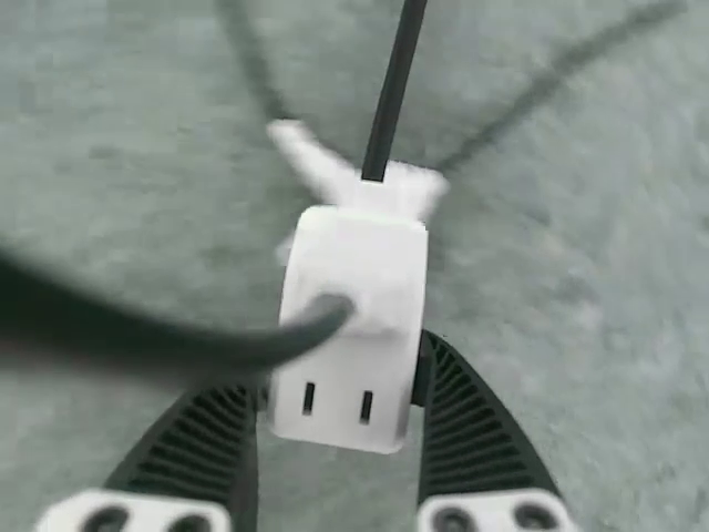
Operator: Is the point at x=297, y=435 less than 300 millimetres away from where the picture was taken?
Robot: yes
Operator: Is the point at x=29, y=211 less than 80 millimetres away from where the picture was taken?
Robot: no
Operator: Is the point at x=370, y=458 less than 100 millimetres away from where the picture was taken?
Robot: no
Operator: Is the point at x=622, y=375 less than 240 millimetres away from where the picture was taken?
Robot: yes
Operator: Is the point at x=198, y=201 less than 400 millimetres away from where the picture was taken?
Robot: yes
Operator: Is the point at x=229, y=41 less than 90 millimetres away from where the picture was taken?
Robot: no
